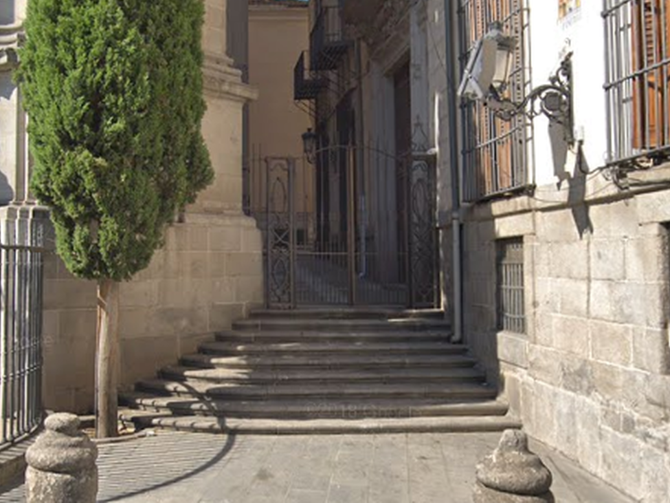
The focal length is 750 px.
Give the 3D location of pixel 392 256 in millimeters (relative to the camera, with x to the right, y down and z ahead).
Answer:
(932, 79, 12174)

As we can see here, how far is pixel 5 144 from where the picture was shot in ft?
28.1

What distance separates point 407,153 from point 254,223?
101 inches

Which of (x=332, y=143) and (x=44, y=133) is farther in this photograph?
(x=332, y=143)

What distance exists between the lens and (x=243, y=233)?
9970 mm

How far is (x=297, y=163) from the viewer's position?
2016cm

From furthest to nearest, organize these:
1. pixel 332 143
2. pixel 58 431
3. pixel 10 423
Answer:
pixel 332 143 → pixel 10 423 → pixel 58 431

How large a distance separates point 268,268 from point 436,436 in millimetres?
3892

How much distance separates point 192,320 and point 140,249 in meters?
2.25

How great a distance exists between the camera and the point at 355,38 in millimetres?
14965

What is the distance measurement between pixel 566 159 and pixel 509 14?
2.09 m

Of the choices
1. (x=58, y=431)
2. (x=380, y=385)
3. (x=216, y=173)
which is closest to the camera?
(x=58, y=431)

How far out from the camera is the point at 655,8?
16.6 ft

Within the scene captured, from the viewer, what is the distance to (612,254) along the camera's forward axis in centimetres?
554

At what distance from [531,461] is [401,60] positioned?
9940 mm

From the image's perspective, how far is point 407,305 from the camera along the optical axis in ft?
34.8

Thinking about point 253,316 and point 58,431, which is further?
point 253,316

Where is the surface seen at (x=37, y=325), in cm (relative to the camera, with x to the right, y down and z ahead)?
(-283, 70, 727)

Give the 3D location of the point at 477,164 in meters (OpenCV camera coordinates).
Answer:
(1.67, -1.02, 8.71)

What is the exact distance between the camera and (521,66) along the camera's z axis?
7.36 m

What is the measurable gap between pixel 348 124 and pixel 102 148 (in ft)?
31.6

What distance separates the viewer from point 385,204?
41.9 feet

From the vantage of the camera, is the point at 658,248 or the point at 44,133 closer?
the point at 658,248
